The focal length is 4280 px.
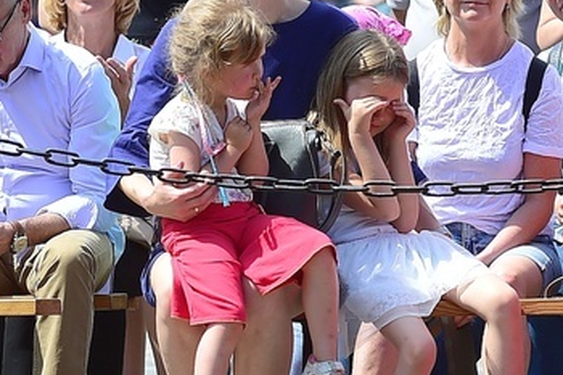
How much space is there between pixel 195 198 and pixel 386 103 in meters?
0.81

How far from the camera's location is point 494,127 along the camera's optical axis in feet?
49.8

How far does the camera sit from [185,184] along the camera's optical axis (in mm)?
13395

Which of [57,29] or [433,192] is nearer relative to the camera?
[433,192]

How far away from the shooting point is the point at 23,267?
1485cm

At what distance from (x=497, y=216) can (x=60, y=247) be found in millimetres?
1633

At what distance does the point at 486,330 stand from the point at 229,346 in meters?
1.04

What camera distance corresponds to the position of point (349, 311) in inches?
552

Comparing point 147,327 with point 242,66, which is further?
point 147,327

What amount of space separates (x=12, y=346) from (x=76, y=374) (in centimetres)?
78

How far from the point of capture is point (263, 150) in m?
13.7

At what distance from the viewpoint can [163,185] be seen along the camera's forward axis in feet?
44.3

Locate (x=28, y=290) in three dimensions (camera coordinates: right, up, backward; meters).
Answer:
(-0.88, -0.36, -14.82)

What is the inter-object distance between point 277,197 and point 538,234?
136 centimetres

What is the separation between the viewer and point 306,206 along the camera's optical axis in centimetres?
1410

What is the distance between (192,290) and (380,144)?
106cm

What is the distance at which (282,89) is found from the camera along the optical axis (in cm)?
1439

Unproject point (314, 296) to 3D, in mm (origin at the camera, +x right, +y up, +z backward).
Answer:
(103, -343, -13445)

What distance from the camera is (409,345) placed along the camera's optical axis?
13718 millimetres

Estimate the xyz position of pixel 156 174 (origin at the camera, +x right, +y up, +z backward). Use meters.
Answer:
(-0.38, 0.04, -13.04)

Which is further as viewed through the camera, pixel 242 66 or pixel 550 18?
pixel 550 18
